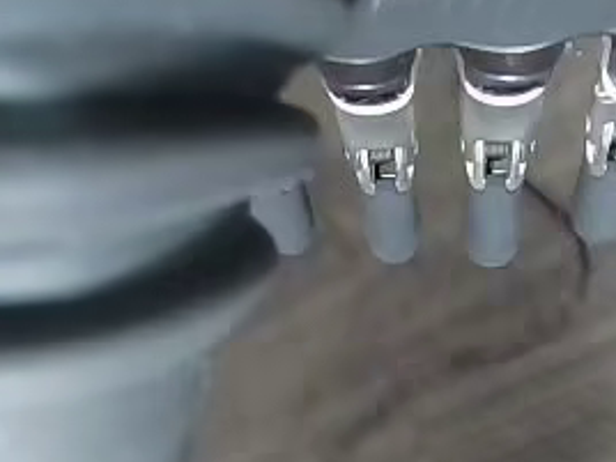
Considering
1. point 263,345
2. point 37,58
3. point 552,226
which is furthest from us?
point 263,345

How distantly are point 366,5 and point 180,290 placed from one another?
37 millimetres

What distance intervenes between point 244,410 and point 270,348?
74 millimetres

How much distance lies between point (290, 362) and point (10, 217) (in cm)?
70.6

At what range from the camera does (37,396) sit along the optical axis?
0.057m

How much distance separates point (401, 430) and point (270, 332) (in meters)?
0.176

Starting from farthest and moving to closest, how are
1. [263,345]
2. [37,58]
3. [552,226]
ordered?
[263,345], [552,226], [37,58]

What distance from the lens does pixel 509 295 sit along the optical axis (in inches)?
24.98

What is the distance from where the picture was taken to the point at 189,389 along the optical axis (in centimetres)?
7.0

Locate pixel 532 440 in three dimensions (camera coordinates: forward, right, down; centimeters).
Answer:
(61.0, 20.0, 18.7)

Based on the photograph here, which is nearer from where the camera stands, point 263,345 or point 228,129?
point 228,129

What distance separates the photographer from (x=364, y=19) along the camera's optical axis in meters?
0.086

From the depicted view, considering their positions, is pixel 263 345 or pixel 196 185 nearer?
pixel 196 185

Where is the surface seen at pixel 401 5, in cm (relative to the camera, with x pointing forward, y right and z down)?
(8.7, 1.1, -2.5)

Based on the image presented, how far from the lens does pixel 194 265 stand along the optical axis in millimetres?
63

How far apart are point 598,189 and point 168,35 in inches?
5.96

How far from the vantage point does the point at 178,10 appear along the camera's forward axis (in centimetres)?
5.2

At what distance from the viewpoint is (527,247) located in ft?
2.068

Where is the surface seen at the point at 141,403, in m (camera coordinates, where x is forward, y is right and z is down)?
(0.063, -0.014, 0.015)

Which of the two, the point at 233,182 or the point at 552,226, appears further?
the point at 552,226

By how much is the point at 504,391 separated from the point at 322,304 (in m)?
0.206

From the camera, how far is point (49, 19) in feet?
0.152

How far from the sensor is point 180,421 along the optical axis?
7.0 centimetres
